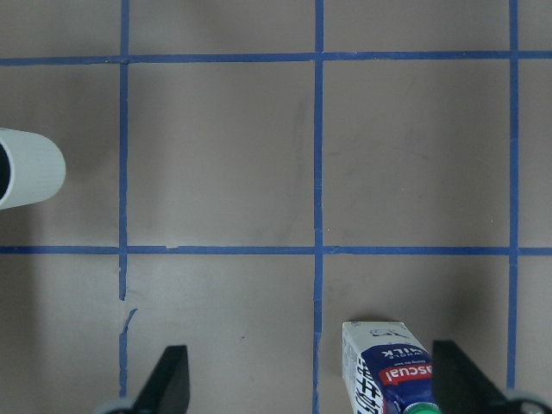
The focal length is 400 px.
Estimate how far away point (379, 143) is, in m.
0.49
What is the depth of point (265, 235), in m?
0.50
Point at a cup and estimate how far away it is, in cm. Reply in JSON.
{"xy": [31, 159], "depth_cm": 40.3}
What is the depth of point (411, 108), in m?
0.49
